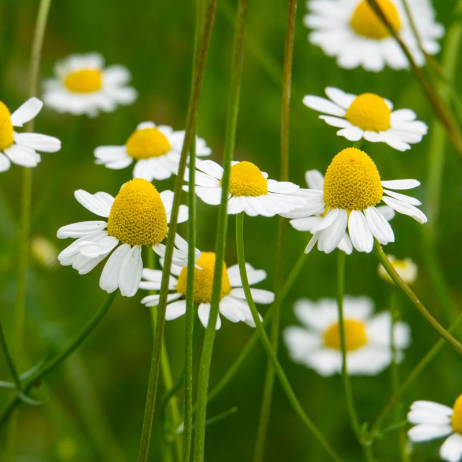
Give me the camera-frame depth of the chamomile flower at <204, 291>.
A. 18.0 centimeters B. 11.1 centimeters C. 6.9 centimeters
A. 18.0 centimeters

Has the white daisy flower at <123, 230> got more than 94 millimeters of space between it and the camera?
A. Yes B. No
A. Yes

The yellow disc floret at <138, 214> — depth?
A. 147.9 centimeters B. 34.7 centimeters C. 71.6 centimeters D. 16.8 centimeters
D. 16.8 centimeters

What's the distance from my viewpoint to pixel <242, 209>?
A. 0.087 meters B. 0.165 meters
B. 0.165 meters

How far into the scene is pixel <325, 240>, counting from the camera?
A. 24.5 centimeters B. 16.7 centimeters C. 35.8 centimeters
B. 16.7 centimeters

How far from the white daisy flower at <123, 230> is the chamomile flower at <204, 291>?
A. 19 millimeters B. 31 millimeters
A. 19 millimeters

